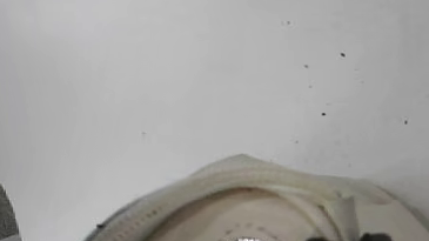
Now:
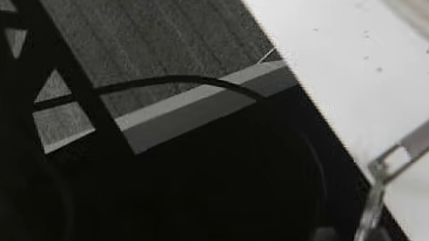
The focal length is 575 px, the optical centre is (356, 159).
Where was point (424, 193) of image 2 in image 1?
out of view
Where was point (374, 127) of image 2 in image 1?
out of view
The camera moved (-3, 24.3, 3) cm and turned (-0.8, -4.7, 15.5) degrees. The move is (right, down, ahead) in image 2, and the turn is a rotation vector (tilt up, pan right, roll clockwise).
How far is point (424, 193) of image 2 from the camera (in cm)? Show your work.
In image 1: out of view, so can't triangulate
Depth by eye ≈ 24.9 cm
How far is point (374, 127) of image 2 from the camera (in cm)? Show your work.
In image 1: out of view, so can't triangulate
Depth by eye ≈ 25.6 cm
